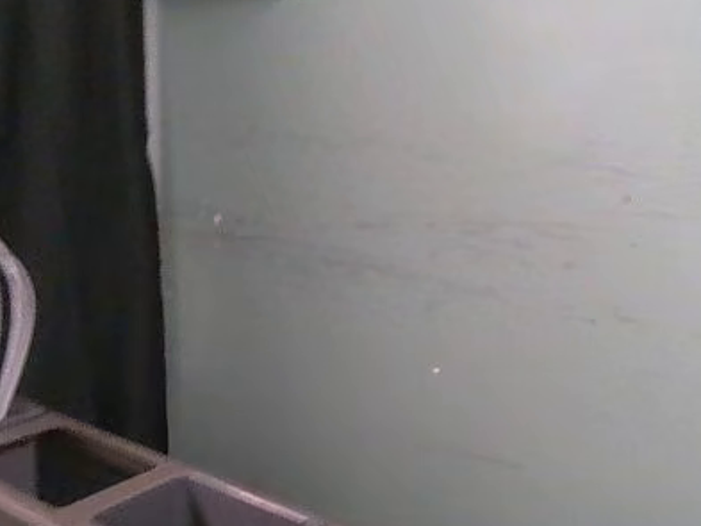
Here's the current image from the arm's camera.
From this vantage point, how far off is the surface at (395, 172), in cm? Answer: It's roughly 78.8 centimeters from the lens.
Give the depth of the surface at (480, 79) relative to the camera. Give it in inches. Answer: 28.6 inches from the camera.
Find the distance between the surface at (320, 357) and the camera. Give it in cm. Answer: It's 87.0 centimeters away.
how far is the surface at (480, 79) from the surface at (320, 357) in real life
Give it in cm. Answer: I get 37.8 centimeters.
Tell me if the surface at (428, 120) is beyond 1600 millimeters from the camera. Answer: No
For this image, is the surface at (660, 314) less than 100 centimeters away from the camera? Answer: Yes
